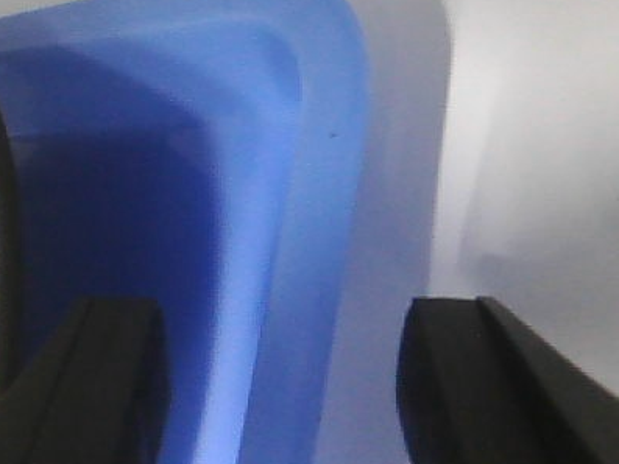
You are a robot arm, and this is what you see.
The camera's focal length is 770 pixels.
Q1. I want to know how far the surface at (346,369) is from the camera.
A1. around 15.2 cm

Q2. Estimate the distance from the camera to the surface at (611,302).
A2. around 14.7 cm

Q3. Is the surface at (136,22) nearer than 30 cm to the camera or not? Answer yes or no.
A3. yes

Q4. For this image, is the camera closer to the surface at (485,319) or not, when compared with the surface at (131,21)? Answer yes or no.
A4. yes

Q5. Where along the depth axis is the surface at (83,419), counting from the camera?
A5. around 8.1 cm

